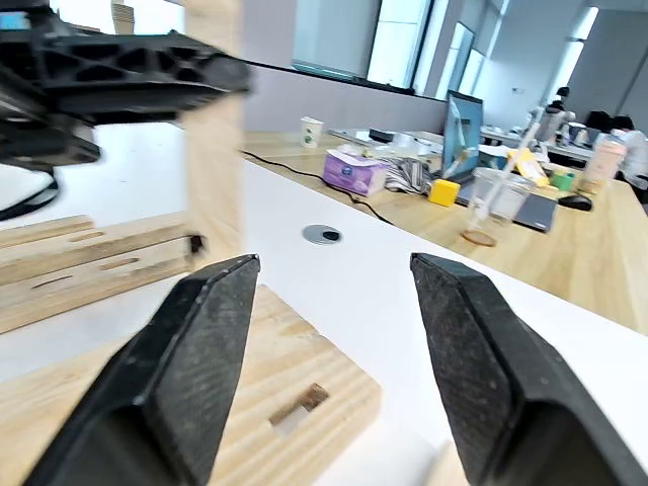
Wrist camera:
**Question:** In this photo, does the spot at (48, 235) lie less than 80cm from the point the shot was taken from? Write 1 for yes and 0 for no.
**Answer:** 1

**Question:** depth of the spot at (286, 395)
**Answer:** roughly 19.0cm

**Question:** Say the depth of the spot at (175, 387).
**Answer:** roughly 5.7cm

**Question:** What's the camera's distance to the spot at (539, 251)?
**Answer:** roughly 59.1cm

